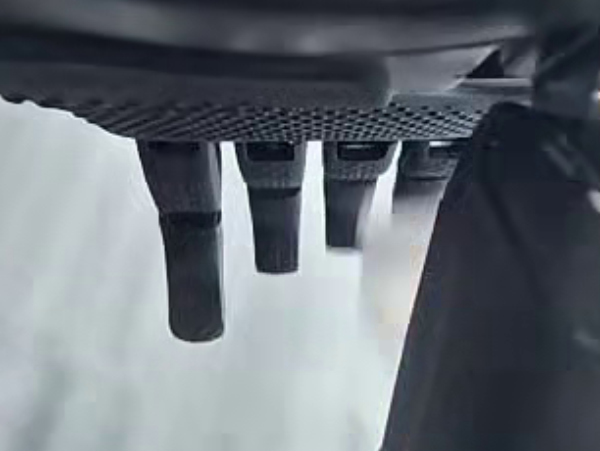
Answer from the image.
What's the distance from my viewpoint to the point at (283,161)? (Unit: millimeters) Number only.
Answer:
142
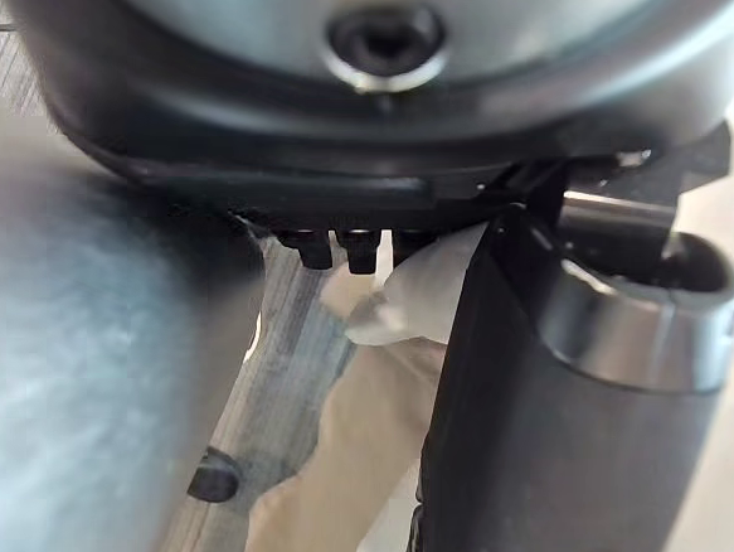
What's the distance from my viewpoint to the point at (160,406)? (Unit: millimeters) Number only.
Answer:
70
